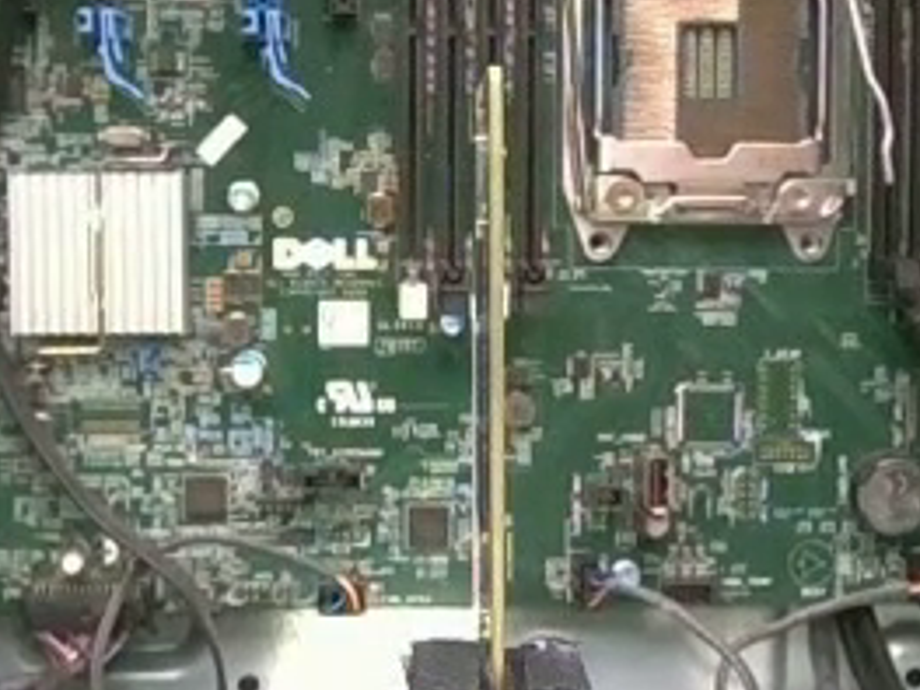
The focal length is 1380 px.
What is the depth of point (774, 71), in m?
0.36
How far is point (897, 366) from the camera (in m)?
0.37
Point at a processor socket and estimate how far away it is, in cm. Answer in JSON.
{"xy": [701, 75], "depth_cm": 36.0}
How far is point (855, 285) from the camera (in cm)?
36.7
